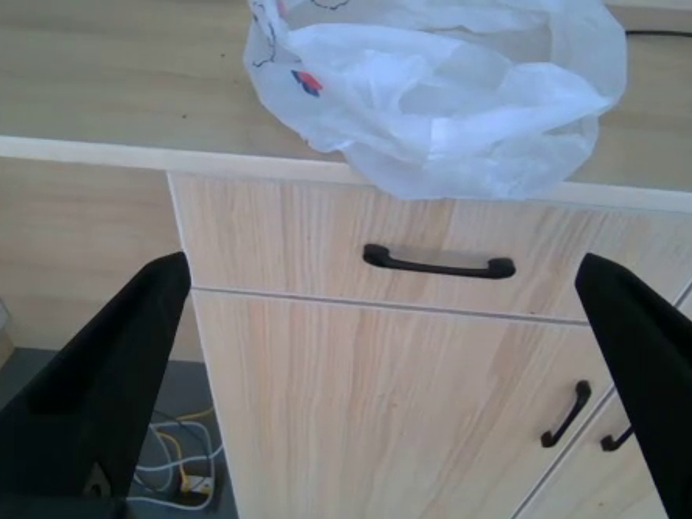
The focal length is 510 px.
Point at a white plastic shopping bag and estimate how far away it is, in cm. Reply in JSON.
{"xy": [442, 78], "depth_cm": 30.3}
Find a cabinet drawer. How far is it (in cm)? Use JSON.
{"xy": [319, 232], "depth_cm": 42.1}
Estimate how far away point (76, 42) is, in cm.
50.8
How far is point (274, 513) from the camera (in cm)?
83.6
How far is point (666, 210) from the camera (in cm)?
38.4
